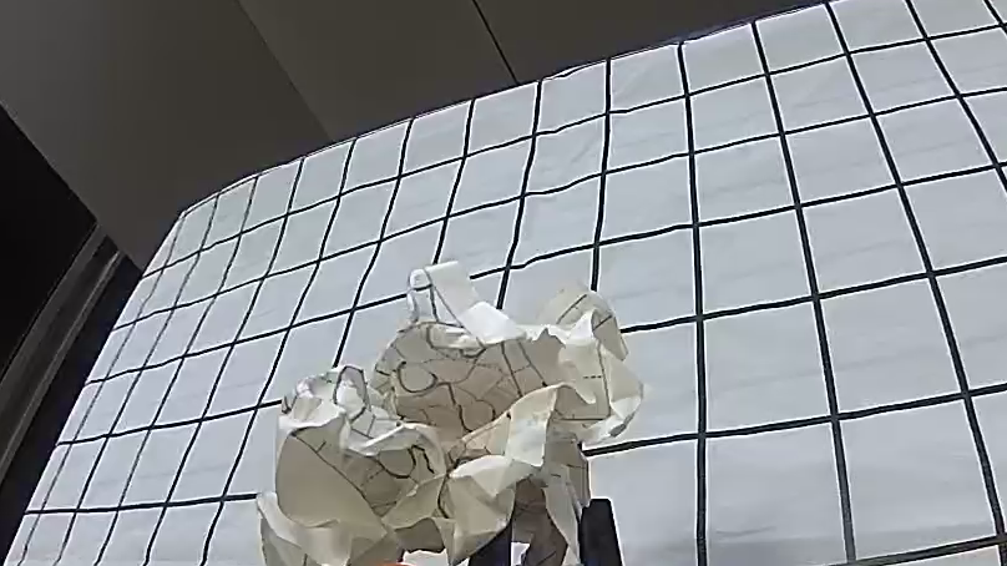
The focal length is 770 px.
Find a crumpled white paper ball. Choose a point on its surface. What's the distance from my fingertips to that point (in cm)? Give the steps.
Where the fingertips would meet: pixel (546, 565), depth ~ 12.9 cm
Crumpled white paper ball: pixel (450, 438), depth ~ 10.8 cm
Ahead = object depth - fingertip depth = 10.8 - 12.9 = -2.1 cm
Right of the fingertips ~ -1.4 cm
Down from the fingertips ~ -2.5 cm
Distance = sqrt(ahead**2 + right**2 + down**2) = sqrt((-2.1)**2 + (-1.4)**2 + (-2.5)**2) = 3.6 cm
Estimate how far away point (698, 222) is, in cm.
28.4
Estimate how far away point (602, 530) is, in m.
0.103
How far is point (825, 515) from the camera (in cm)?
18.9
